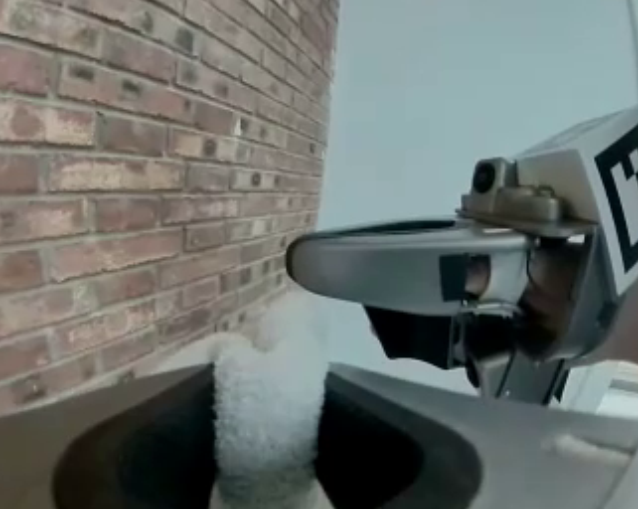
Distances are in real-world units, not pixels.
Query: How far off is the spot at pixel (235, 12) from the spot at pixel (12, 390)? Round it.
Result: Roughly 30 inches in a straight line.
Query: Distance of the spot at pixel (126, 223) from the lens? Round it.
Result: 15 inches or so.
Query: Can you tell how far the spot at pixel (4, 396) is from the camera? Round it.
Result: That's 10 inches.
Query: Would you say the spot at pixel (12, 390) is behind the spot at pixel (175, 199), depth-wise, from the camera's view? Answer yes or no.
Result: no
Query: Please report the distance between the lens and the spot at pixel (90, 118). Round it.
Result: That's 11 inches.
Query: Let me check the distance from the spot at pixel (90, 118) to the spot at pixel (4, 396). Round it.
Result: Approximately 16 inches.
Query: Which is farther out, the spot at pixel (235, 12) or the spot at pixel (261, 281)?
Result: The spot at pixel (261, 281) is the more distant one.
